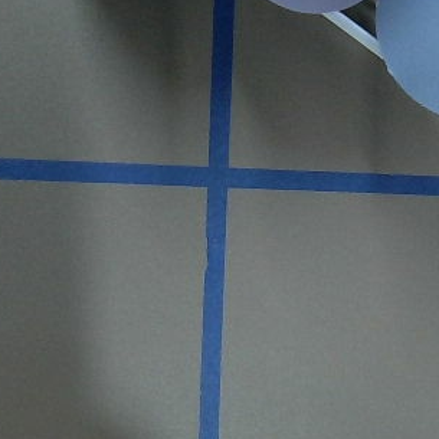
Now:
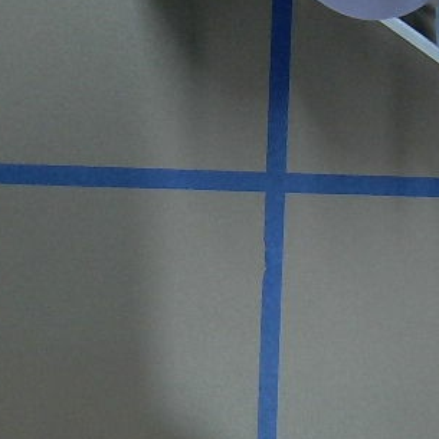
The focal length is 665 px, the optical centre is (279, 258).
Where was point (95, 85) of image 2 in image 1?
[30, 75]
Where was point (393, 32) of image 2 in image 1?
[335, 25]
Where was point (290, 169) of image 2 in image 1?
[232, 163]
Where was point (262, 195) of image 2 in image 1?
[204, 189]
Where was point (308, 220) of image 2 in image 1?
[251, 216]
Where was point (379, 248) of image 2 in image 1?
[322, 244]
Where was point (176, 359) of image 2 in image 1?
[115, 357]
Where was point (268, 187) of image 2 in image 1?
[210, 182]
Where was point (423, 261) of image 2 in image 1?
[366, 257]
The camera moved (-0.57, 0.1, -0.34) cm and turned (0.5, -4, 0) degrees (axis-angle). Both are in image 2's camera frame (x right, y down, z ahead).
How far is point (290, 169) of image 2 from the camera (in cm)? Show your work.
Same point in image 1: (232, 163)
Lens distortion: small
With the camera's turn undone = (232, 163) rotated by (-0.5, 4, 0) degrees = (279, 169)
Shift in x = 279 - 290 = -11 px
Pixels from centre = 279 - 279 = 0 px
Depth = (focal length × move right - pixels from centre × move ahead) / shift = (665 × (-0.57) - 0 × (-0.34)) / (-11) = (-379.05 - 0) / (-11) = -379.05 / (-11) = 34.5 cm
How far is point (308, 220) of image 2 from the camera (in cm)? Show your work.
Same point in image 1: (251, 216)
Lens distortion: small
With the camera's turn undone = (251, 216) rotated by (-0.5, 4, 0) degrees = (297, 222)
Shift in x = 297 - 308 = -11 px
Pixels from centre = 297 - 279 = 18 px
Depth = (focal length × move right - pixels from centre × move ahead) / shift = (665 × (-0.57) - 18 × (-0.34)) / (-11) = (-379.05 - (-6.12)) / (-11) = -372.93 / (-11) = 33.9 cm
